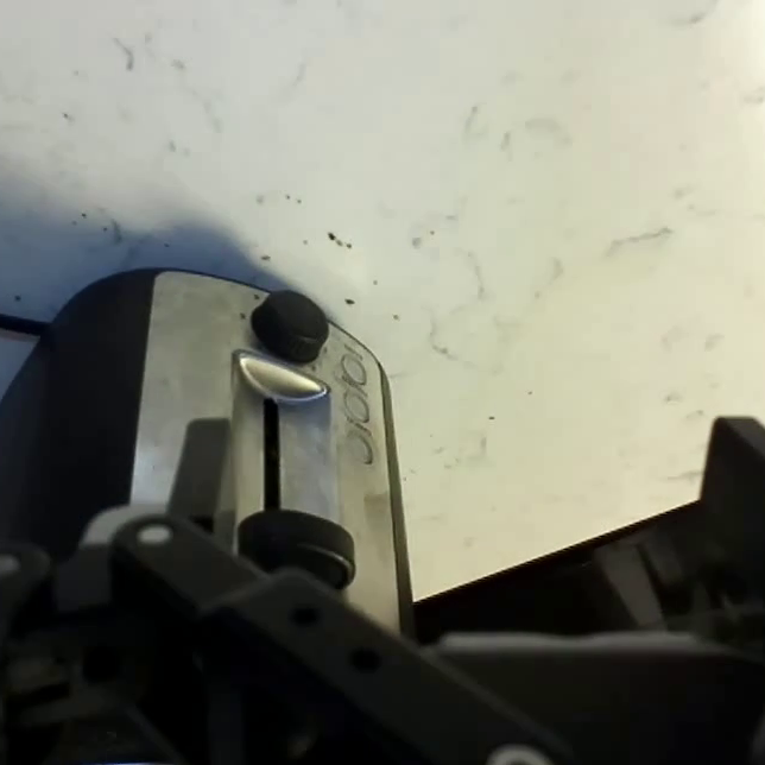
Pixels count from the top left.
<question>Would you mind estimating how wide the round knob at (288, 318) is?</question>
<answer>My estimate is 1.1 inches.</answer>
